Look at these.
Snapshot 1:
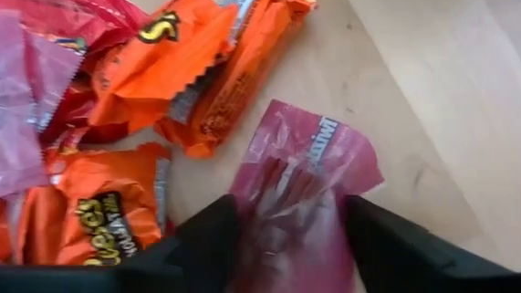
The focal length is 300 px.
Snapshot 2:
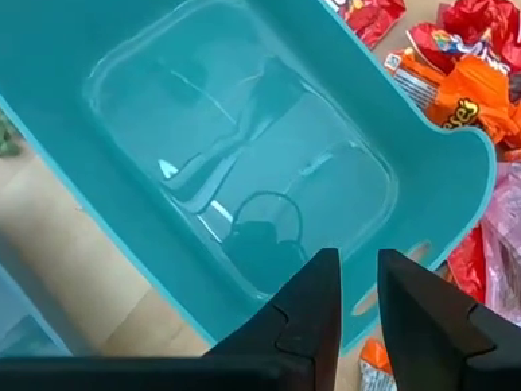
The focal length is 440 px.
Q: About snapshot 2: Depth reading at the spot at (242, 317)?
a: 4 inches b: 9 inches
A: b: 9 inches
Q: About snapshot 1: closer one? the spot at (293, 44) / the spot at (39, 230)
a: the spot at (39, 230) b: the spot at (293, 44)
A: a: the spot at (39, 230)
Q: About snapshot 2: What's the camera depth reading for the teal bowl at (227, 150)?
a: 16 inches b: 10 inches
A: b: 10 inches
